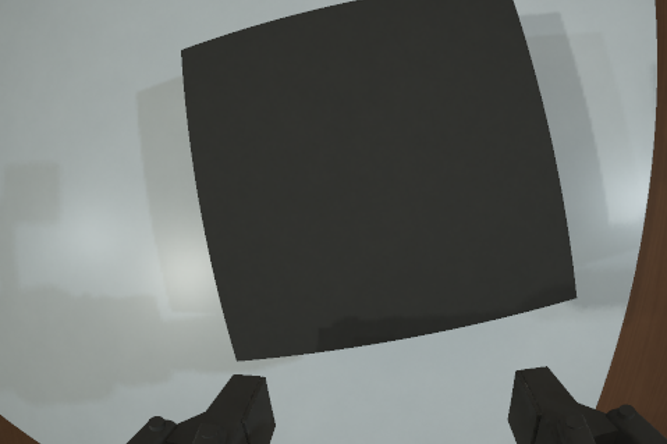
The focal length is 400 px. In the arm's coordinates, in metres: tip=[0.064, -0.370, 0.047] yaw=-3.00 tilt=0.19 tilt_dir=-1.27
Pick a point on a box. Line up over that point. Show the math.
Box: pixel (376, 171)
Spot straight below the gripper: (394, 313)
Gap right in the picture ≈ -0.004 m
Gap up in the picture ≈ 0.070 m
Picture right, in the arm's axes = (cos(yaw), sin(yaw)) = (cos(-3.00), sin(-3.00)) = (-0.990, -0.141)
Picture up, in the arm's axes = (-sin(yaw), cos(yaw)) = (0.141, -0.990)
Move = gap right × picture right + gap up × picture up = -0.004 × (-0.990, -0.141) + 0.070 × (0.141, -0.990) = (0.014, -0.069) m
Goal = tip + move = (0.064, -0.370) + (0.014, -0.069) = (0.078, -0.439) m
Length of the move = √(0.014² + (-0.069)²) = 0.070 m
Lined up to begin with (within 0.02 m)? 0.070 ≥ 0.02, so no
